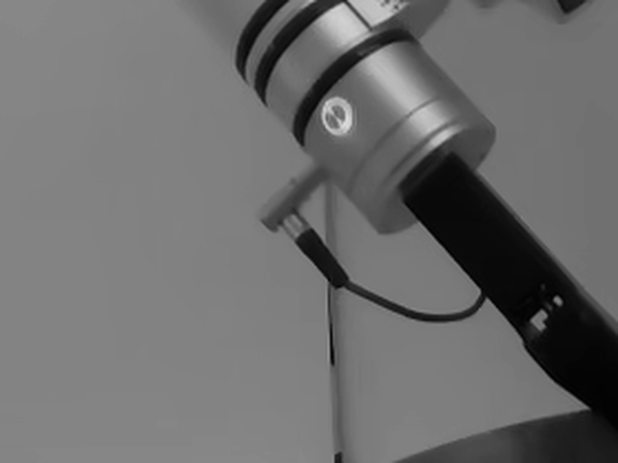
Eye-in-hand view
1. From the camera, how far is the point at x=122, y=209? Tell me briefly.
Estimated at 93.9 centimetres.
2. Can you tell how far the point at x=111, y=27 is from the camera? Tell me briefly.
About 93.9 centimetres from the camera.
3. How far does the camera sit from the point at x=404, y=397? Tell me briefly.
Roughly 97.9 centimetres from the viewpoint.
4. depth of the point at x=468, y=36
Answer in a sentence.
The camera is 89.6 centimetres from the point at x=468, y=36.
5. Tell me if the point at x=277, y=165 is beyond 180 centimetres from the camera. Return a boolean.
false
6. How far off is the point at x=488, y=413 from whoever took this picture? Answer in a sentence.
The camera is 90.3 centimetres from the point at x=488, y=413.
